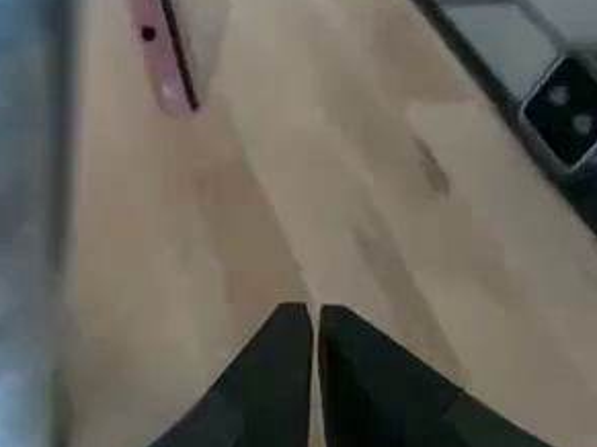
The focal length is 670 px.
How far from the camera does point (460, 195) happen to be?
0.284 m

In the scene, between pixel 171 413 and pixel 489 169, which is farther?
pixel 489 169

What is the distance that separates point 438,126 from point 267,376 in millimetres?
251

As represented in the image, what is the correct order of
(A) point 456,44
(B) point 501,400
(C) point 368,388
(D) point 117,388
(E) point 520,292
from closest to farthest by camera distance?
(C) point 368,388
(D) point 117,388
(B) point 501,400
(E) point 520,292
(A) point 456,44

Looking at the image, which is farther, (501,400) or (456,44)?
(456,44)

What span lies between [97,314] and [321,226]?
9.0cm

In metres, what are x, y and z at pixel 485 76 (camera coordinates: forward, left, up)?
(0.343, -0.093, 0.074)

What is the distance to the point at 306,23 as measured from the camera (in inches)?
13.23

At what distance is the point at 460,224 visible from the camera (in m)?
0.274

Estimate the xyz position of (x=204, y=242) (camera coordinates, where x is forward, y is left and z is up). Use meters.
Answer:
(0.233, 0.034, -0.007)

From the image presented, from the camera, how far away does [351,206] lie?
26.4 centimetres

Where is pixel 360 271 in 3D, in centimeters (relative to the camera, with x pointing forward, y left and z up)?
(24.4, -2.2, -1.7)

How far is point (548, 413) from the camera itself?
9.01 inches

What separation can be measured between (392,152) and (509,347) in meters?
0.095

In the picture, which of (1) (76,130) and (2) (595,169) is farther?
(2) (595,169)

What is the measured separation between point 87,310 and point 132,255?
2.6 cm

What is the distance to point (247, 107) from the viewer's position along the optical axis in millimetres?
283

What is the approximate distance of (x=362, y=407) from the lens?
76mm

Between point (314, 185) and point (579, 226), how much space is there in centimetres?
11.6

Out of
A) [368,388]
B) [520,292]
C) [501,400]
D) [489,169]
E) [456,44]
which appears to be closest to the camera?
[368,388]

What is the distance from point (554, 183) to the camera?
302mm

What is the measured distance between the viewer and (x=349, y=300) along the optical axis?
235mm

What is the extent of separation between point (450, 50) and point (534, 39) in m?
1.564
